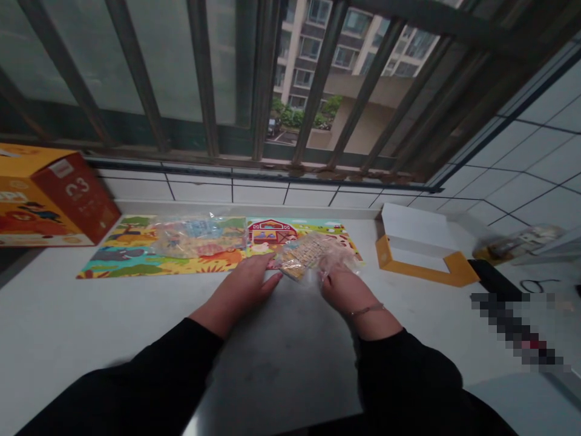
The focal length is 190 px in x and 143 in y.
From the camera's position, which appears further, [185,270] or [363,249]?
[363,249]

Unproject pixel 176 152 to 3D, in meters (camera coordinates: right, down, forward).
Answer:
(-0.260, -0.200, 0.446)

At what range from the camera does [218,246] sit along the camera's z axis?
0.464 m

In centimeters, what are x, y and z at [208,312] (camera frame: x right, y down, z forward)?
(-12.4, 19.2, 29.4)

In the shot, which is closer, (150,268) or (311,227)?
(150,268)

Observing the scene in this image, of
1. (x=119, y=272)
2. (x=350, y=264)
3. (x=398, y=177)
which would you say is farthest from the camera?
(x=398, y=177)

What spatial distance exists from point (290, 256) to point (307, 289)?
10.2 centimetres

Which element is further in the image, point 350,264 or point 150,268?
point 350,264

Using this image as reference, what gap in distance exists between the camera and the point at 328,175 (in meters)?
0.524

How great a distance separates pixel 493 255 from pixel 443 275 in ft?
0.660

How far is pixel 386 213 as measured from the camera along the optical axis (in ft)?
2.048

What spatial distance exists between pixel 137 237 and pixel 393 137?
868 millimetres

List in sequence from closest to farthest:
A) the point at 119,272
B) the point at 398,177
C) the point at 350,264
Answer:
the point at 119,272 → the point at 350,264 → the point at 398,177

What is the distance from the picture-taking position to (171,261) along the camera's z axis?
16.41 inches

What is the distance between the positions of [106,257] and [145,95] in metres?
0.418

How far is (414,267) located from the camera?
0.495 m

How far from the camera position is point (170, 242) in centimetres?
45.8

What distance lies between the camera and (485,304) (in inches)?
18.57

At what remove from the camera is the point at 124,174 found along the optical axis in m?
0.428

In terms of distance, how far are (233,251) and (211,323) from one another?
0.215 metres

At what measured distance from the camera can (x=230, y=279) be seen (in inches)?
13.34

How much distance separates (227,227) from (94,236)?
0.270 metres

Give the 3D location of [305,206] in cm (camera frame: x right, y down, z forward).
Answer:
(4.9, -4.6, 61.4)
